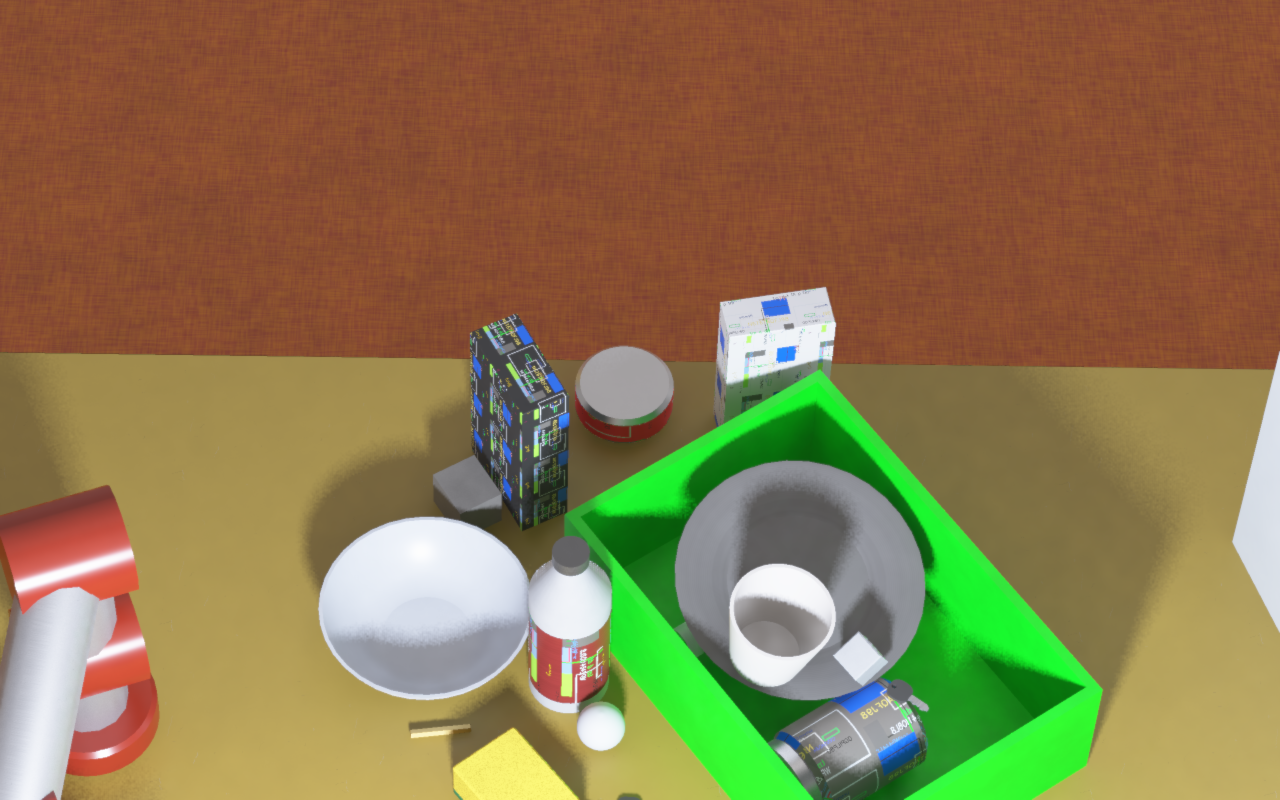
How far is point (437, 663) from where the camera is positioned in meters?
3.549

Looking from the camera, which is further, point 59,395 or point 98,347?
point 98,347

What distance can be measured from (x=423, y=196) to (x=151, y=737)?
4.723 ft

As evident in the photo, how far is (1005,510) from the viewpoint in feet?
11.992

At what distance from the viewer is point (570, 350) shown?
471.5 centimetres

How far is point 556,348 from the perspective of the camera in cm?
471.6

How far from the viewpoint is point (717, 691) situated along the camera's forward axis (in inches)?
134.01

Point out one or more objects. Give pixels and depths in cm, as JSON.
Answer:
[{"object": "plate", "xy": [815, 540], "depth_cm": 351.5}]

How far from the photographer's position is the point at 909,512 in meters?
3.548

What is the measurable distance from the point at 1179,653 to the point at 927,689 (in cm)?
21.7

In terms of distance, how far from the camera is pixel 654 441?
368.8 centimetres

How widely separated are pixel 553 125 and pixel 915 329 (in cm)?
49.4

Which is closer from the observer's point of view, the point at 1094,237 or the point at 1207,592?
the point at 1207,592

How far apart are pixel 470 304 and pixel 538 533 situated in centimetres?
114.4

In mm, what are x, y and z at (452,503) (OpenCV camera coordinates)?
(-158, 87, 3599)

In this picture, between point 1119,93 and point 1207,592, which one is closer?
point 1207,592

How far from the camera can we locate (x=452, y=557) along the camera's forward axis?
358.9 cm

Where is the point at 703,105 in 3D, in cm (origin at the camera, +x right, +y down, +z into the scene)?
(7.3, -33.9, 492.0)
